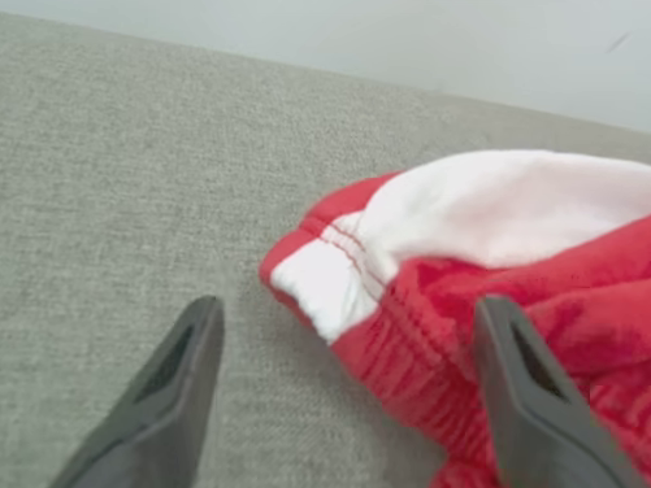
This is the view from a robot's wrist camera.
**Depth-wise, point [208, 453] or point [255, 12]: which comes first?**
point [208, 453]

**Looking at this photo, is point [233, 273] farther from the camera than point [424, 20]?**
No

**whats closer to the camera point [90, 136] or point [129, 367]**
point [129, 367]

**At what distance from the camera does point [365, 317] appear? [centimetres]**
11.2

